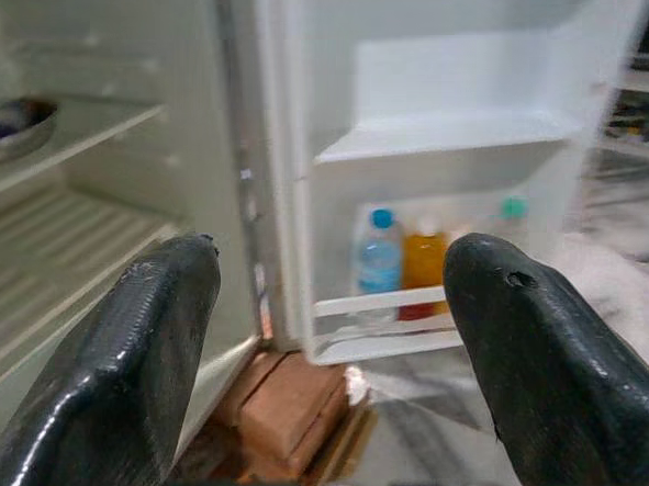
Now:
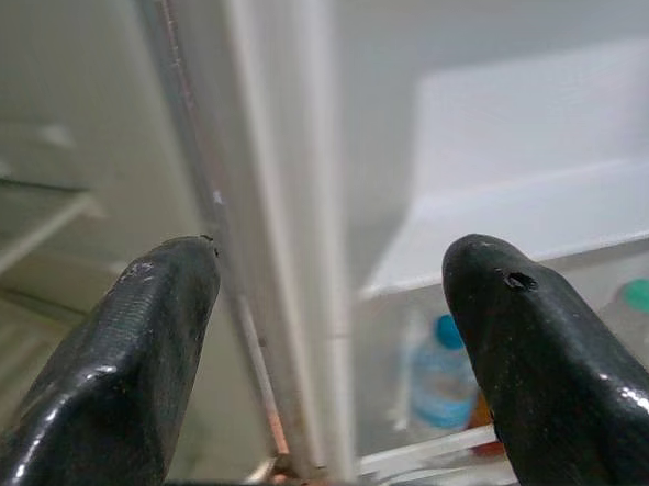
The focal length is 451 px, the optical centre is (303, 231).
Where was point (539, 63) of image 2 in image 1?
[428, 39]
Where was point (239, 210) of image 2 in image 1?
[252, 110]
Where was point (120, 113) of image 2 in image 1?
[190, 50]
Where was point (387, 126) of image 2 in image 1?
[339, 69]
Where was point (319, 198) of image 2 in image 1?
[290, 83]
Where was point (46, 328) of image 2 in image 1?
[115, 210]
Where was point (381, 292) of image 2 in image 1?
[331, 159]
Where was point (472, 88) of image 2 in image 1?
[389, 51]
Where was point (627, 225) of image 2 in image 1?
[479, 138]
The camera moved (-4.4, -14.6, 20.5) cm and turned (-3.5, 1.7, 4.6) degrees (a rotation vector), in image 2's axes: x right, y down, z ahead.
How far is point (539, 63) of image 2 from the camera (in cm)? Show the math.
In image 1: (428, 39)
Lens distortion: small
Without the rotation = (428, 39) rotated by (3.5, -1.7, -4.6) degrees = (400, -2)
Parallax in x = 400 - 539 = -139 px
Pixels from centre = 400 - 303 = 97 px
Depth = (focal length * move right - pixels from centre * move ahead) / parallax = (451 * (-4.4) - 97 * 20.5) / (-139) = (-1984.4 - 1988.5) / (-139) = -3972.9 / (-139) = 28.6 cm
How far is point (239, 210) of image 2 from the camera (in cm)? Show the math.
In image 1: (252, 110)
Lens distortion: small
Without the rotation = (252, 110) rotated by (3.5, -1.7, -4.6) degrees = (226, 85)
Parallax in y = 85 - 210 = -125 px
Pixels from centre = 85 - 231 = -146 px
Depth = (focal length * move down - pixels from centre * move ahead) / parallax = (451 * (-14.6) - (-146) * 20.5) / (-125) = (-6584.6 - (-2993)) / (-125) = -3591.6 / (-125) = 28.7 cm
